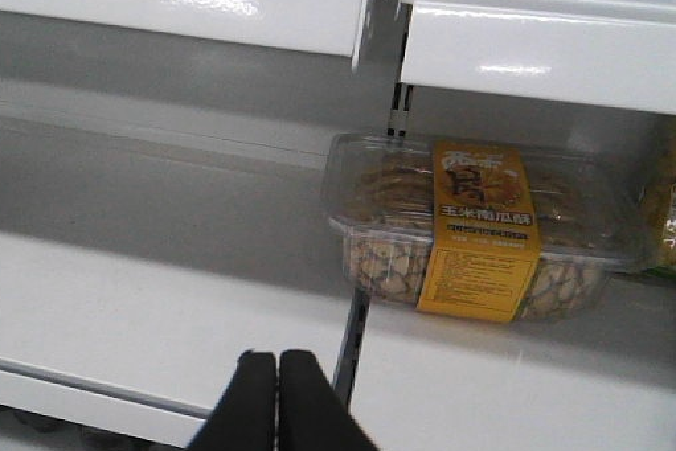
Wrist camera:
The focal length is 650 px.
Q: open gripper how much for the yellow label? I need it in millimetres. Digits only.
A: 72
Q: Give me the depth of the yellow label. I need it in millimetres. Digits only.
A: 469
